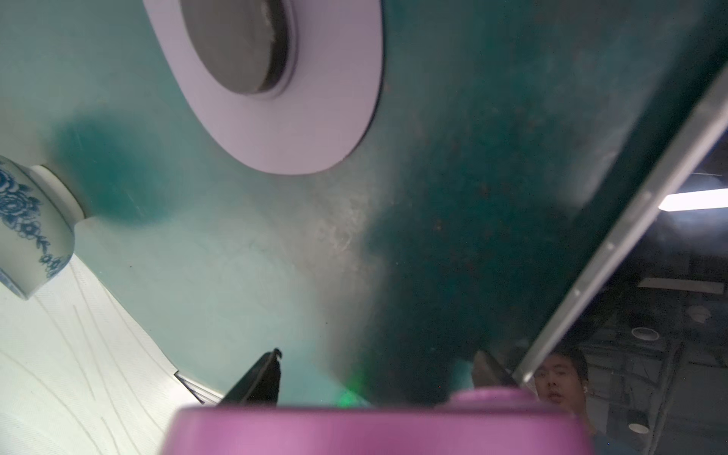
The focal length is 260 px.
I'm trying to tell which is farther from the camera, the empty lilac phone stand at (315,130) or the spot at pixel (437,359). The spot at pixel (437,359) is farther.
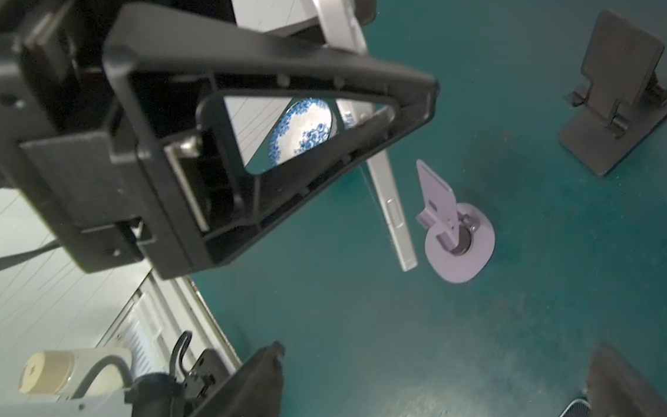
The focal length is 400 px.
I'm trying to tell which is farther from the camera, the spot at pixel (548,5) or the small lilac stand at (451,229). The spot at pixel (548,5) is farther.
